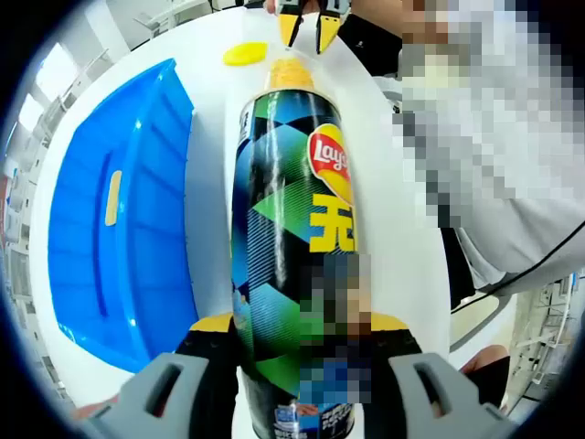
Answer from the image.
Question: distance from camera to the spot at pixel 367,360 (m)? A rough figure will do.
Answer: 0.06 m

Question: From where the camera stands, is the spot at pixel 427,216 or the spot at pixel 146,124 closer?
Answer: the spot at pixel 146,124

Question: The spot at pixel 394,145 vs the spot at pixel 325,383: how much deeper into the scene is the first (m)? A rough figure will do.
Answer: 0.10 m

